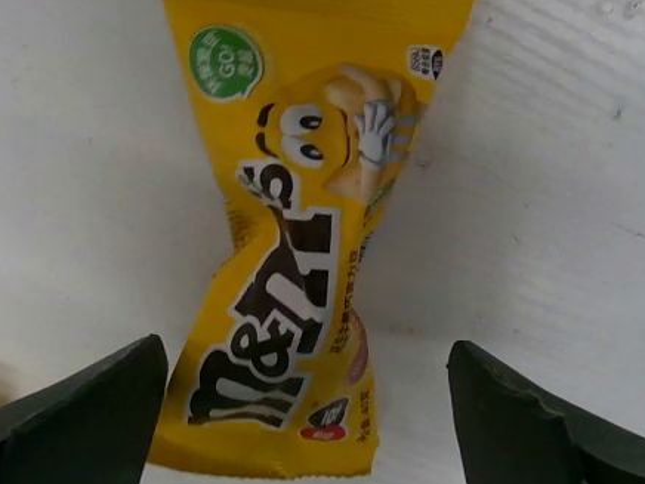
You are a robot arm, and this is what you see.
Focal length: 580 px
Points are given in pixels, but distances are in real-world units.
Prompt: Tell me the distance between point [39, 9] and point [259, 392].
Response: 4.4 inches

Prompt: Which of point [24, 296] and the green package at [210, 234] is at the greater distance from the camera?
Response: Green package not found

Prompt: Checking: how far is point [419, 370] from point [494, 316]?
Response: 1.1 inches

